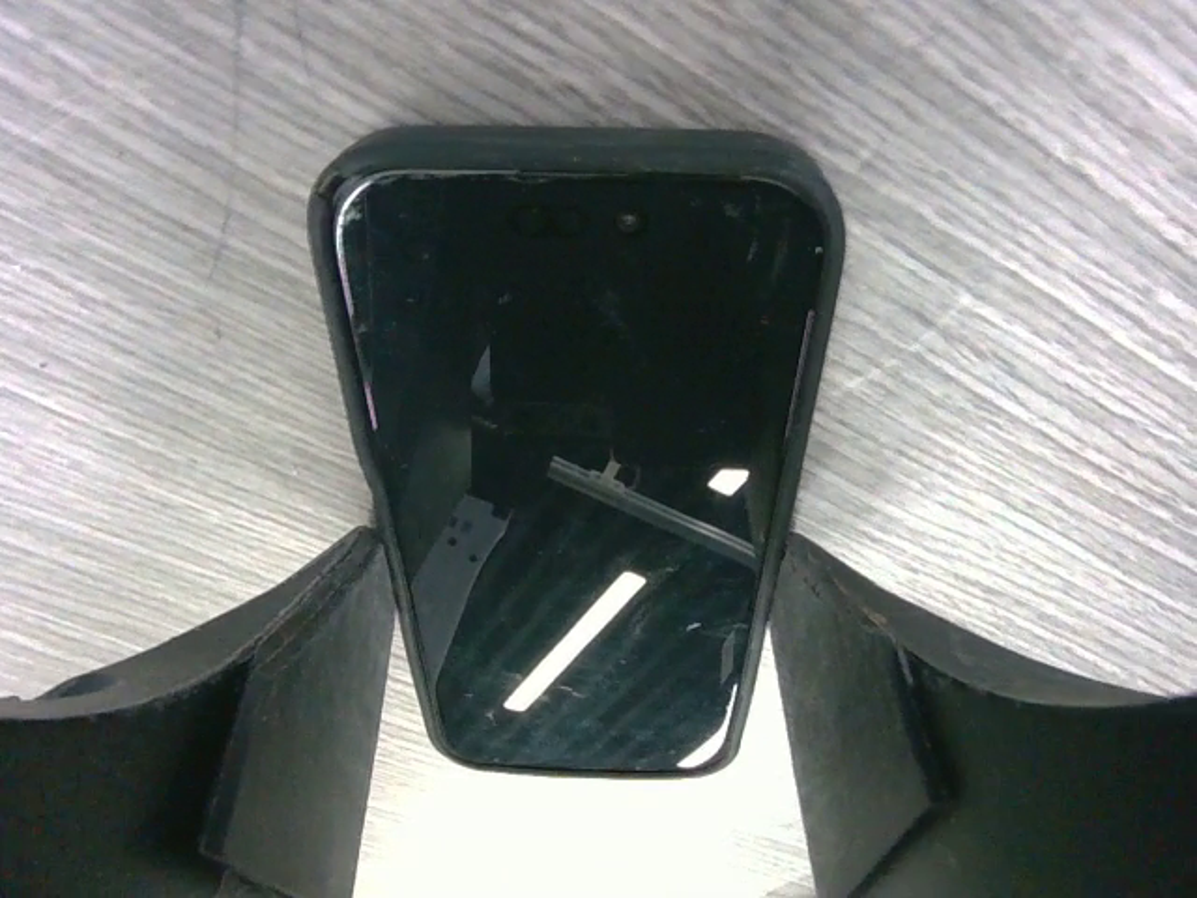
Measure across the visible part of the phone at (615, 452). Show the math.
True size ~ 7.6 cm
Edges: (357, 447), (800, 456)
Size in pixels = sqrt((800 - 357)**2 + (456 - 447)**2) = 443 px
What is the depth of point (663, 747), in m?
0.173
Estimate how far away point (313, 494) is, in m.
0.146
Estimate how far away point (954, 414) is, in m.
0.131
